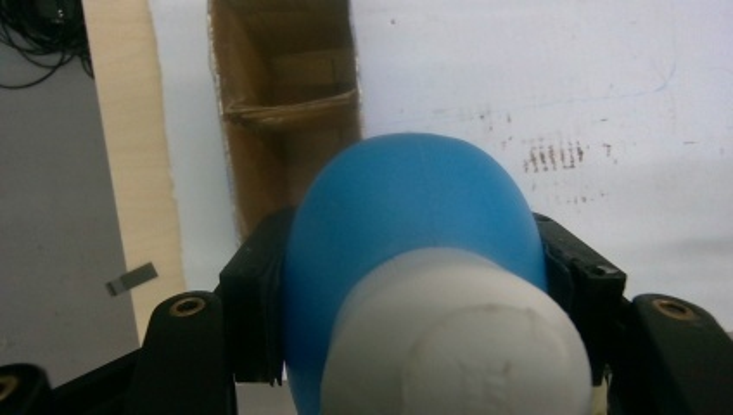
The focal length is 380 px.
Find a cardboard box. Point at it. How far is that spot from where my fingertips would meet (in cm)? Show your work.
Where the fingertips would meet: pixel (398, 232), depth ≈ 11.4 cm
Cardboard box: pixel (280, 38), depth ≈ 38.1 cm
Forward = object depth − fingertip depth = 38.1 − 11.4 = 26.7 cm
Right of the fingertips ≈ -9.7 cm
Down from the fingertips ≈ -18.0 cm
Distance = √(forward² + right² + down²) = √(26.7² + (-9.7)² + (-18.0)²) = 33.6 cm
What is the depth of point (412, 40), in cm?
43.2
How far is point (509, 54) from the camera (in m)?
0.43
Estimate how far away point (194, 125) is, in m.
0.45
